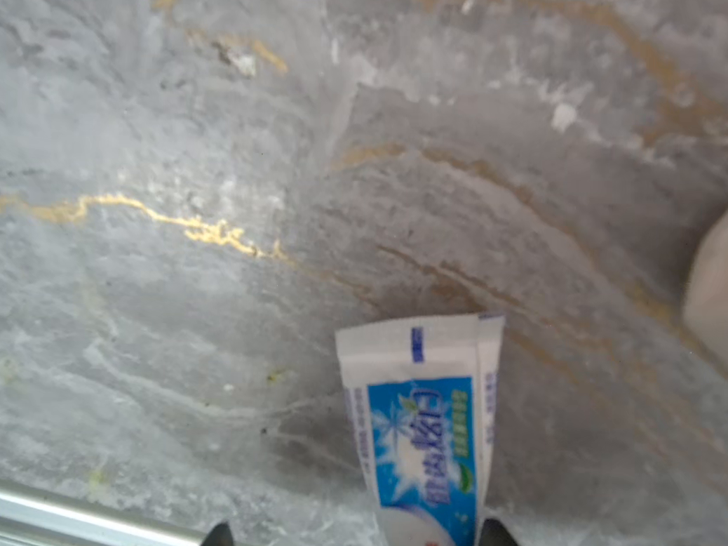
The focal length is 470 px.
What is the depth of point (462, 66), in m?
0.072
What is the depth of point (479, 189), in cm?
7.9
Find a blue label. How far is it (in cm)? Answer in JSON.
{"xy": [418, 412], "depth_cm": 8.0}
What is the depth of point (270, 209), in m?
0.084
